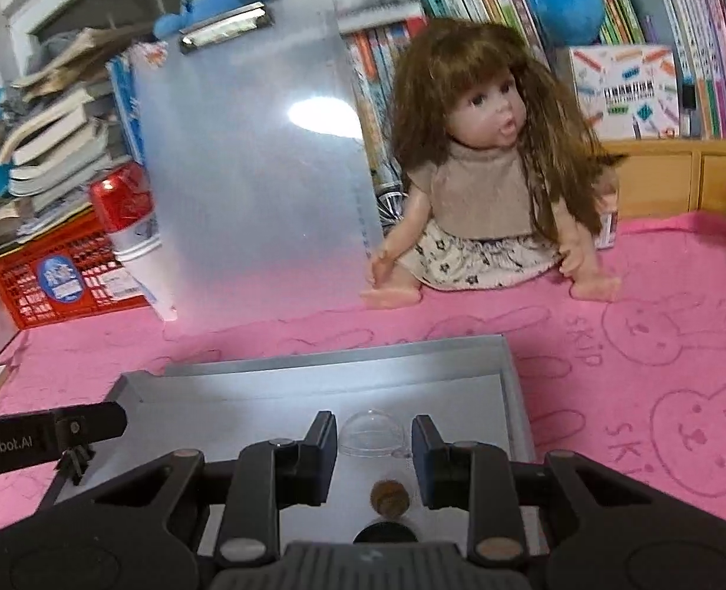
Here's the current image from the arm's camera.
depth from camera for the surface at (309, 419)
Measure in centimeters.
I'd estimate 27.8 centimeters.
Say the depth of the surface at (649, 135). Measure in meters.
I'd say 0.358 meters.
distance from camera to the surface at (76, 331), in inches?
The camera is 20.3 inches from the surface at (76, 331).
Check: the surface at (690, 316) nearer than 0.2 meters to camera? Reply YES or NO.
NO
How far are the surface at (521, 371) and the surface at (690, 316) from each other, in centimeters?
15.1 centimeters or so.
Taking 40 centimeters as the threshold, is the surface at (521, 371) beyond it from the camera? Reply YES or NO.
NO
